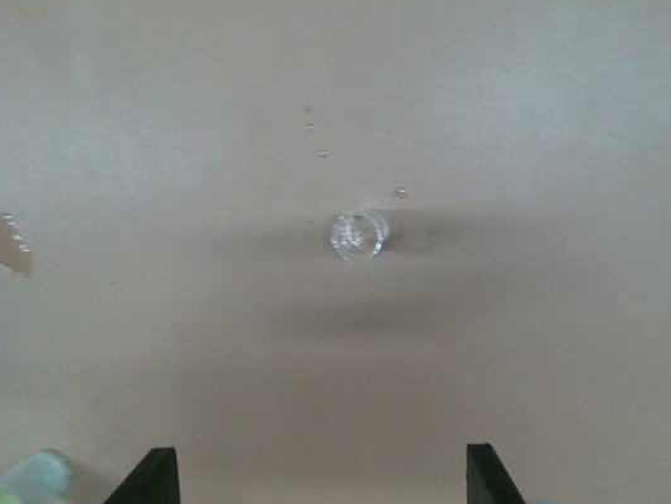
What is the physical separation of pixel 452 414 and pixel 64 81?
614 mm

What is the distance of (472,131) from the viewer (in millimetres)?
496

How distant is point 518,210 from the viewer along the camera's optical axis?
0.497 m

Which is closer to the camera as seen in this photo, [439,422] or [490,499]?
[490,499]

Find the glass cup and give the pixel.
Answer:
(359, 235)

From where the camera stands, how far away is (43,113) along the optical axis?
2.083 feet

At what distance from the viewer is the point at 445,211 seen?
518 mm

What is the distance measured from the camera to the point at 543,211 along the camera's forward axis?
1.609 ft

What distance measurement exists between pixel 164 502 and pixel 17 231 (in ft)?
2.203

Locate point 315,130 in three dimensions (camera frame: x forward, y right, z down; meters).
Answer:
(0.542, -0.021, -0.132)

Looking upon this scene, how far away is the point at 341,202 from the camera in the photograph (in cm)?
54.8

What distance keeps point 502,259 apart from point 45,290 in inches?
23.86

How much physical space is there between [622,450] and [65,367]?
0.727 metres

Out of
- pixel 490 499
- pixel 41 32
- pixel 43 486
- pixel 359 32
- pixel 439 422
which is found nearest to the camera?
pixel 490 499

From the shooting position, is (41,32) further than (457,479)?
Yes

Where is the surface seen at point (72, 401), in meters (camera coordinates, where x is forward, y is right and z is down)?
(0.715, -0.380, 0.217)

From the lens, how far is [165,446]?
683 mm

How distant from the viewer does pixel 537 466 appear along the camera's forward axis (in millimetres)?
540
